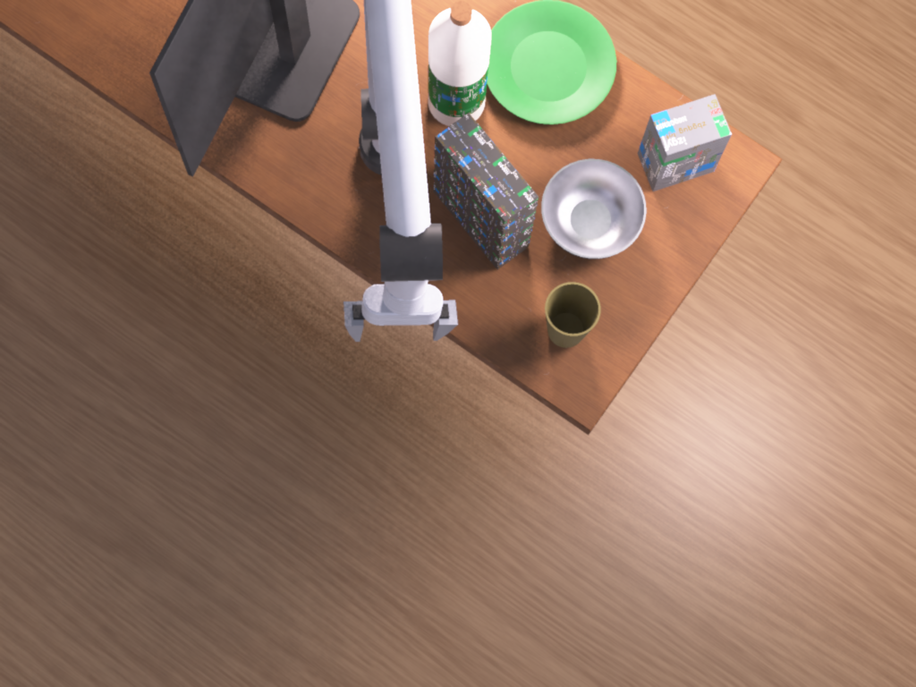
What's the camera depth reading for the bowl at (593, 208)? I need it in cm. A rough figure will do.
Answer:
256 centimetres
How far is the plate at (550, 62) from where the picture was taken? I need it in cm. A rough figure will do.
Answer:
262 centimetres
I want the depth gap: how far behind the point at (556, 54) is the point at (835, 601)? I need it in cm. A rough figure will do.
Answer:
56 centimetres
Depth of the box at (483, 190) from the viewer? I need it in cm. A rough figure will do.
Answer:
233 centimetres
Estimate the distance that separates the plate at (550, 62) and the point at (835, 601). I need it in cm. A rough figure will do.
Answer:
122 centimetres
Distance of the point at (568, 118) from camera < 400 centimetres? (Y/N)
Answer:
Y
